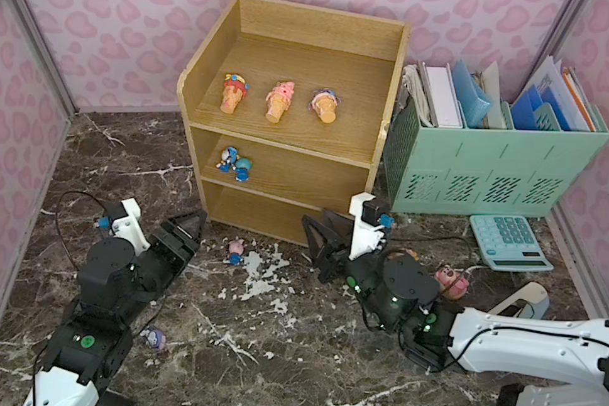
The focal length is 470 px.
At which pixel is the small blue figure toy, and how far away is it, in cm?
(229, 156), 88.4 cm
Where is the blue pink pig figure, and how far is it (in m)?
(236, 246), 0.955 m
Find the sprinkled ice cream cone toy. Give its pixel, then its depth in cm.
(235, 88), 77.2 cm
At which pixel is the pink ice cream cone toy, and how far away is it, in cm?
(277, 100), 75.7 cm
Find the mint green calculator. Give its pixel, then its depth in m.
(510, 242), 0.961 m
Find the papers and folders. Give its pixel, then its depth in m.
(450, 95), 0.881 m
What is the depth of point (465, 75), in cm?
92.9
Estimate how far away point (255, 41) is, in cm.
90.4
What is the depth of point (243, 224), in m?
1.001
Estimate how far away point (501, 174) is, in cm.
91.1
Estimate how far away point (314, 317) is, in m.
0.886
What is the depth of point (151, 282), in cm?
64.3
